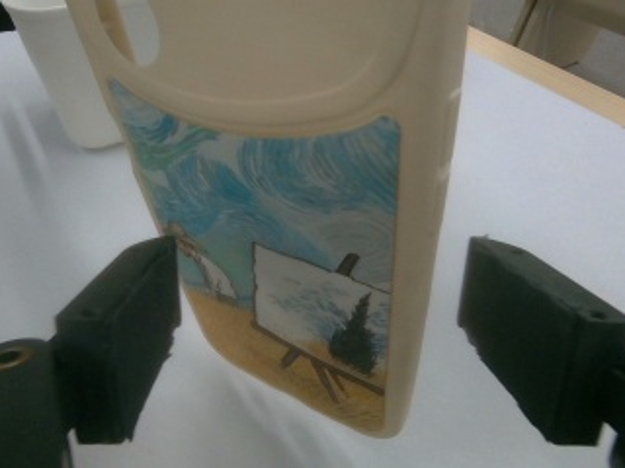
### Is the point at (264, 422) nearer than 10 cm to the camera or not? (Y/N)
N

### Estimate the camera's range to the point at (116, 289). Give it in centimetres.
Estimated at 7.2 cm.

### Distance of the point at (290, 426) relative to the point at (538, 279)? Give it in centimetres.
12.9 cm

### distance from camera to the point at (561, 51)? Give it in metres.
Depth: 1.818 m.

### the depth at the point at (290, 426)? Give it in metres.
Looks like 0.175 m.

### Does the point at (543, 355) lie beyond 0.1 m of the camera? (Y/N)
N

